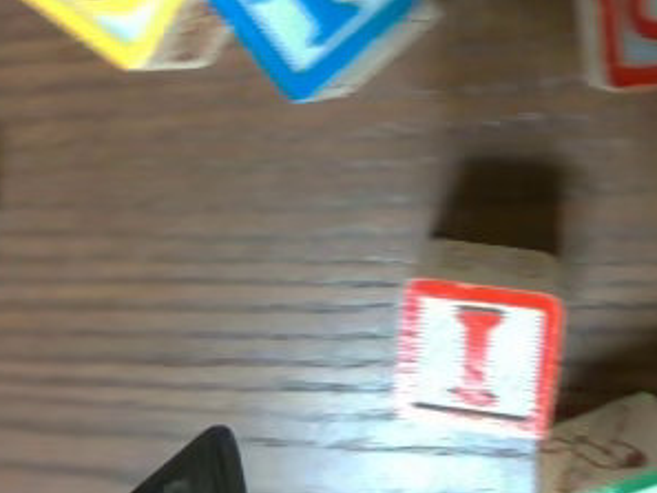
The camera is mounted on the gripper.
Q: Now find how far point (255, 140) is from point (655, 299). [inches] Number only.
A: 3.8
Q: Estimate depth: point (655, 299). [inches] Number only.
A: 5.9
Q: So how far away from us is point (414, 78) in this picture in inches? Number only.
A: 6.0
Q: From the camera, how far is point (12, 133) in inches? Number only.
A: 7.2
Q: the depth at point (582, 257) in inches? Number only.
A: 6.0
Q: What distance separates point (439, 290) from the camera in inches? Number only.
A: 5.2
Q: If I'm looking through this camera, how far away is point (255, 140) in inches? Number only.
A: 6.6
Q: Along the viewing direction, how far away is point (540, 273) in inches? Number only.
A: 5.4
